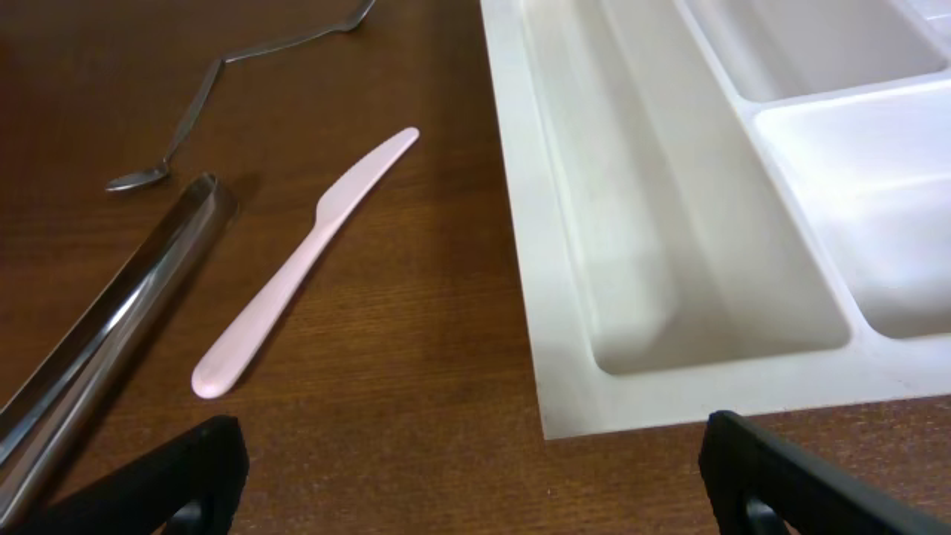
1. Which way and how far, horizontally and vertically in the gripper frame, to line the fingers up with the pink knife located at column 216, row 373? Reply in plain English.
You'd move 11.6 cm left and 6.4 cm down.
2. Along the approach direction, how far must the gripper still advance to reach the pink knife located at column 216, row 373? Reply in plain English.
10.1 cm in the pointing direction.
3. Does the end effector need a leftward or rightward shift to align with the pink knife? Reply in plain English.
For the pink knife, it's left.
